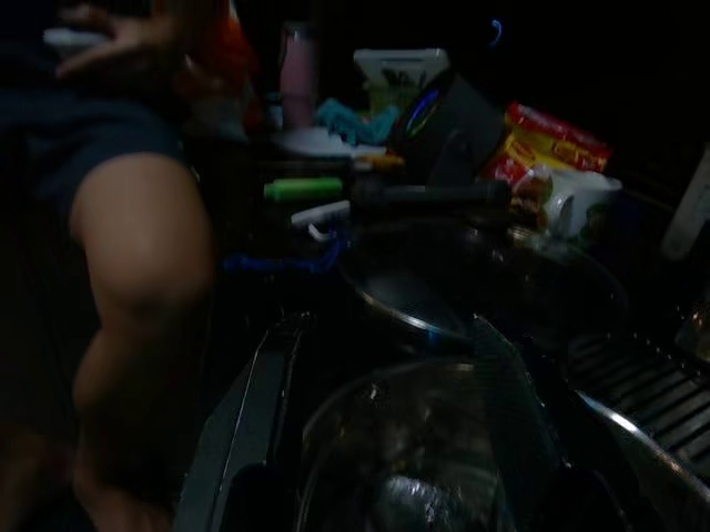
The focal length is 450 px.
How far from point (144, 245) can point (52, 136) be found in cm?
19.9

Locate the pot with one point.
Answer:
(411, 466)

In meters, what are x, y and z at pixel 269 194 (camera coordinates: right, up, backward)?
(-0.113, 0.082, -0.589)

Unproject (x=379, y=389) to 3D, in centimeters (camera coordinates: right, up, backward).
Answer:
(1.3, -7.1, -23.8)

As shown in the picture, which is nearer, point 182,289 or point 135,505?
point 182,289

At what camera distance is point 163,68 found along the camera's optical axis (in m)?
0.505

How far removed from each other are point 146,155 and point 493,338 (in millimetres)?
451

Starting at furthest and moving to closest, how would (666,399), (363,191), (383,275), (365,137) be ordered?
(365,137) > (363,191) > (383,275) > (666,399)

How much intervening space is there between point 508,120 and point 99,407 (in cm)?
59.5

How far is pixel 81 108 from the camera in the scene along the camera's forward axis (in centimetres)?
46.8

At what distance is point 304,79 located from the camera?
34.95 inches

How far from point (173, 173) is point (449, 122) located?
346mm

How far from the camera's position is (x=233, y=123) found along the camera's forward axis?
85.4 cm

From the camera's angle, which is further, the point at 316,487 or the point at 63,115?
the point at 63,115

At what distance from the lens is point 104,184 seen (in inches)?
16.90

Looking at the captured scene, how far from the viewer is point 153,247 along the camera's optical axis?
1.299 feet

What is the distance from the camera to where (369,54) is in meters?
0.915

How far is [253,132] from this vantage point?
90.0 cm
